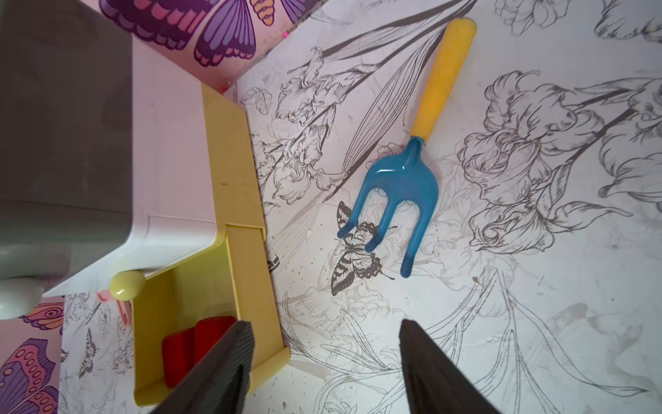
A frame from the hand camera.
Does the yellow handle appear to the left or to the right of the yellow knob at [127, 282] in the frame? right
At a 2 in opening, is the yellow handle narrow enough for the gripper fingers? yes
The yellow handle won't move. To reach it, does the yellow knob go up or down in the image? up
